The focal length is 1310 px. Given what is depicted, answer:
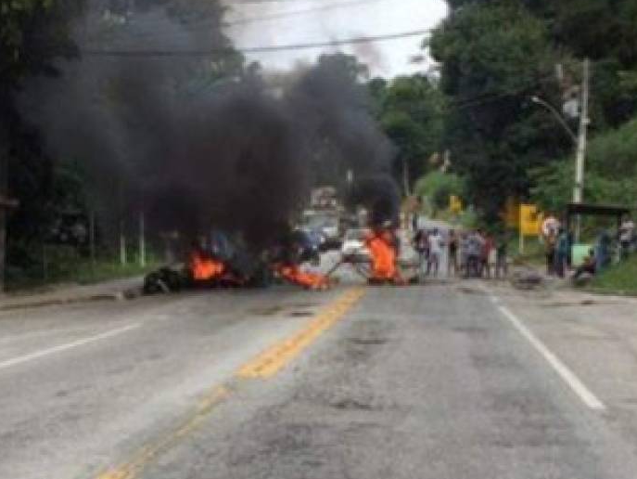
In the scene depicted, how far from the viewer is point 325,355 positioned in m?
15.2

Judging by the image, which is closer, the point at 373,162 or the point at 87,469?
the point at 87,469

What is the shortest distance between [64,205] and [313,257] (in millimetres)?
9084

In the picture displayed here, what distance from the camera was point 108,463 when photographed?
8137 mm

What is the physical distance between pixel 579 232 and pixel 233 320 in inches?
1015

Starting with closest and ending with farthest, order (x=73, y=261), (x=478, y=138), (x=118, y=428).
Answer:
(x=118, y=428), (x=73, y=261), (x=478, y=138)

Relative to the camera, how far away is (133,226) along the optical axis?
50962 millimetres

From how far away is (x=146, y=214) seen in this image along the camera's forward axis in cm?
4522

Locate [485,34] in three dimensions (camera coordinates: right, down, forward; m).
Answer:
(7.85, -9.62, 61.60)

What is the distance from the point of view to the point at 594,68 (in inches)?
2264

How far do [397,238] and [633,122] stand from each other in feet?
52.0

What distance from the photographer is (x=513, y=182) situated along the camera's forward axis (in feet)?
204

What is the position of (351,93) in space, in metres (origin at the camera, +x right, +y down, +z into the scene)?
(1.22, -5.35, 47.92)

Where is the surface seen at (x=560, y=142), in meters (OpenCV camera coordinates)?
(11.20, -4.49, 60.78)

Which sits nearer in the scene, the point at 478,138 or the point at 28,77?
the point at 28,77

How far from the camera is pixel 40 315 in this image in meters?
26.5

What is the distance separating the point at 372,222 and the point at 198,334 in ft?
95.6

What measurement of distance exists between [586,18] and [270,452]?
107ft

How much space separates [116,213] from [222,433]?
40.5 meters

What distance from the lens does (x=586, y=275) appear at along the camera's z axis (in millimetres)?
37616

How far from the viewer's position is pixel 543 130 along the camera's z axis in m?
60.5

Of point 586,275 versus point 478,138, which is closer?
point 586,275

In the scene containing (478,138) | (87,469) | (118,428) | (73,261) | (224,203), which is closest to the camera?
(87,469)
